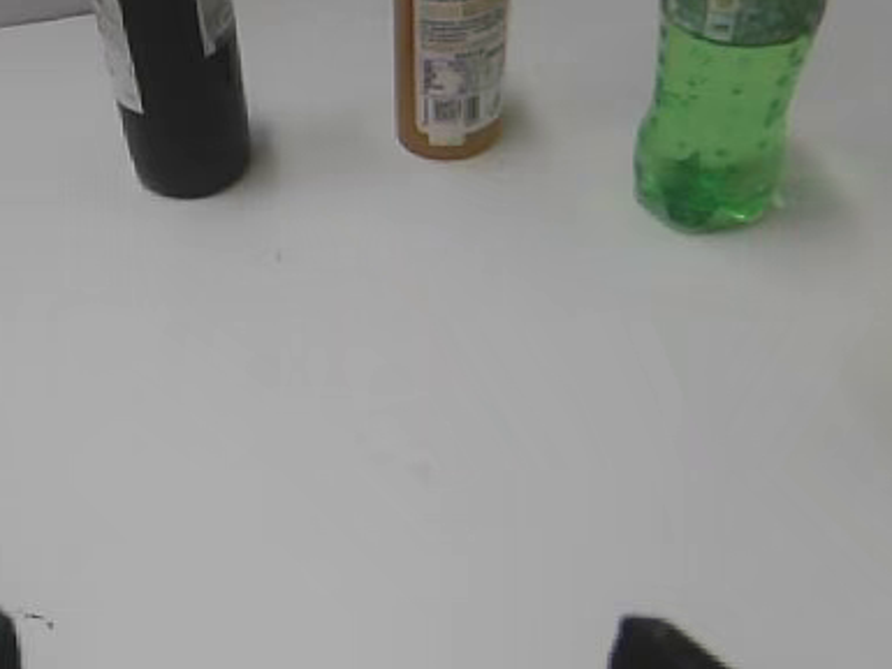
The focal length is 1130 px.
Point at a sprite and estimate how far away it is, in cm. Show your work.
Pixel: (733, 49)
Opposite edges: (660, 23), (803, 62)
Apparent size = sqrt((803 - 660)**2 + (62 - 23)**2) = 148 px
True size ~ 5.2 cm
Distance from the camera = focal length * true size / apparent size = 1130 * 5.2 / 148 = 39.7 cm
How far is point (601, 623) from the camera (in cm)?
38.6
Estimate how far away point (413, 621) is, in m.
0.395
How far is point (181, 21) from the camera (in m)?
0.472
